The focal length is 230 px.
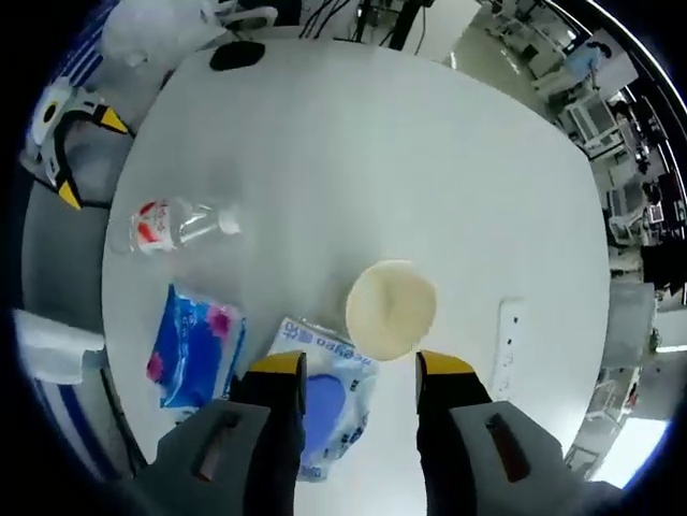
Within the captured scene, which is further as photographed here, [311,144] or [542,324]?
[542,324]

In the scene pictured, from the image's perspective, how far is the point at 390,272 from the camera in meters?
0.159

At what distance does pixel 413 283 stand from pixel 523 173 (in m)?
0.343

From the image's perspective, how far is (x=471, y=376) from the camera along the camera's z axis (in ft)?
0.248

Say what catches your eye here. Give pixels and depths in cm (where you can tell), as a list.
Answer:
- cream paper cup [391, 310]: 15.8 cm
- blue disc [331, 389]: 19.7 cm
- flat white strip [508, 341]: 25.8 cm
- blue tissue pack [195, 346]: 16.2 cm
- red label [148, 226]

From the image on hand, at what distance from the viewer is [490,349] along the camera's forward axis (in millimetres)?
251

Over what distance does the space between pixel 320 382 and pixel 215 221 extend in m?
0.182

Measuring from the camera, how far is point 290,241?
22.6cm

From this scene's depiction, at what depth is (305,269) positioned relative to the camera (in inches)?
8.84

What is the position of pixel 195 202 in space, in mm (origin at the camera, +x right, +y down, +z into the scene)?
(-186, -56, 210)

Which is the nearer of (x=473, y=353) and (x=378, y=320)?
(x=378, y=320)

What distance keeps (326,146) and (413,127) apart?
128 mm

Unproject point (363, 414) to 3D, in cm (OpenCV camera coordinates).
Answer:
(0.7, 17.8, 20.1)

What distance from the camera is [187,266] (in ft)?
0.654

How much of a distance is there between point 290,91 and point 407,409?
1.450 ft

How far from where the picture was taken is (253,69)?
249mm

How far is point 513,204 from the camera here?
294mm

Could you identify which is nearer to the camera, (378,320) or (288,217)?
(378,320)
